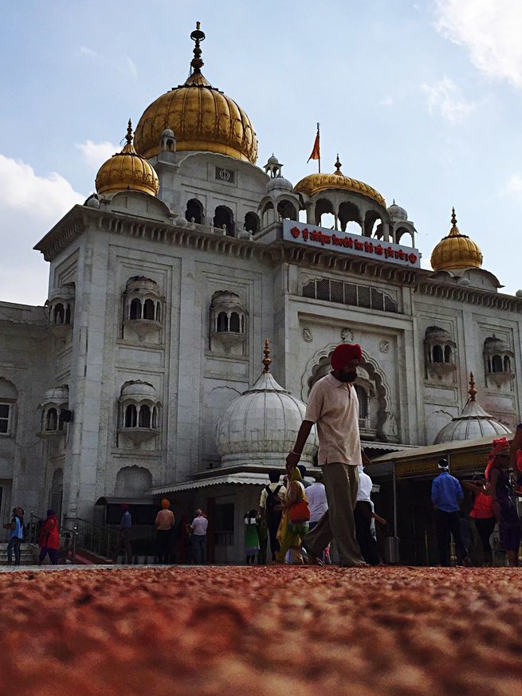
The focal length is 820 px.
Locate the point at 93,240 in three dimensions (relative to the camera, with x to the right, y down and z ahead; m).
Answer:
(-4.21, -2.71, 20.51)

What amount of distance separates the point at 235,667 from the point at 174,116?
2625 cm

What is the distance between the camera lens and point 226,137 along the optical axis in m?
25.6

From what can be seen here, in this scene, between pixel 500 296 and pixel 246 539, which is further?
pixel 500 296

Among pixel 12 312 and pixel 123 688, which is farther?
pixel 12 312

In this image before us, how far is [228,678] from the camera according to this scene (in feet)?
2.35

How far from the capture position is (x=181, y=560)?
1812cm

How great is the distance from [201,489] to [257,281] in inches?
252

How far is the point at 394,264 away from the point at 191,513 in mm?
9263

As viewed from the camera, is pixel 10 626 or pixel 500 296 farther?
pixel 500 296

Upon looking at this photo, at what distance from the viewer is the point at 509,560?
804cm

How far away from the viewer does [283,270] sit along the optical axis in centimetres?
2227

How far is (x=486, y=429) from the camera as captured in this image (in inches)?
860

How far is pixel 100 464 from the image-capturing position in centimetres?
1889

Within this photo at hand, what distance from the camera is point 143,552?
18673mm

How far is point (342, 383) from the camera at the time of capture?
563cm

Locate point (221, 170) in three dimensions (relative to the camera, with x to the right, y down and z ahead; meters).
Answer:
(-1.23, -5.48, 25.10)

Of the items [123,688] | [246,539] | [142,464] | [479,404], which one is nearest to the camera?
[123,688]

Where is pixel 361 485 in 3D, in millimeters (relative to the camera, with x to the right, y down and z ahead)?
(1000, 1363, 8220)

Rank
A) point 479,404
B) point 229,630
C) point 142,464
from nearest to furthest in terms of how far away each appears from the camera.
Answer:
point 229,630 → point 142,464 → point 479,404

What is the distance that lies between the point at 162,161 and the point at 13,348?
22.7 feet

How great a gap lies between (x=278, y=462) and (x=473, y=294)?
10522 mm

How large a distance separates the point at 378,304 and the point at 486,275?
208 inches
